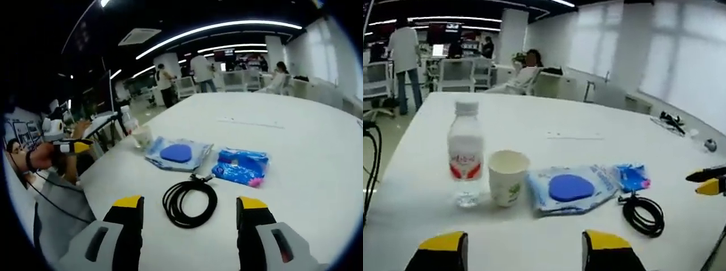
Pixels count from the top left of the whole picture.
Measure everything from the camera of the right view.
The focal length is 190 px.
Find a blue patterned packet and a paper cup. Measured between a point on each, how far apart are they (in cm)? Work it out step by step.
Blue patterned packet: at (632, 178), depth ~ 46.8 cm
Paper cup: at (508, 178), depth ~ 28.1 cm
Offset in the image plane ~ 32.8 cm
Depth offset = 46.8 - 28.1 = 18.7 cm
Total distance = sqrt(offset in the image plane**2 + depth offset**2) = sqrt(32.8**2 + 18.7**2) = 37.8 cm
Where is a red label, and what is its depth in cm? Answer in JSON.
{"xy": [465, 153], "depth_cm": 25.4}
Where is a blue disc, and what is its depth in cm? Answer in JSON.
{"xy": [572, 187], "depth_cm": 38.4}
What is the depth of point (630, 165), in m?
0.514
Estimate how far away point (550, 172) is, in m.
0.422
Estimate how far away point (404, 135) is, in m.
0.491
